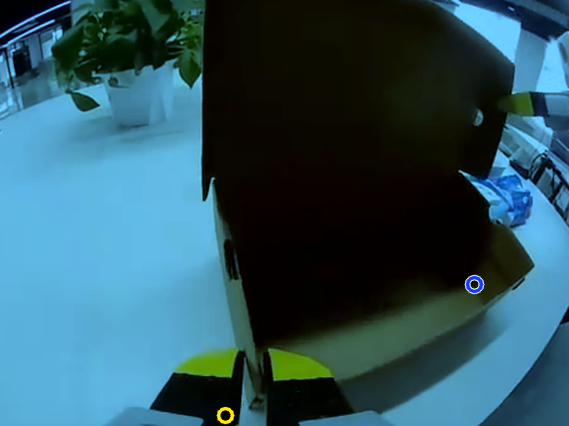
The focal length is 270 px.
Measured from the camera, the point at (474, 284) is 25.4 centimetres away.
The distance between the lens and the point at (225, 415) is 5.8 centimetres.
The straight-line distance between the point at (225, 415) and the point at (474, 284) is 32.0 centimetres.
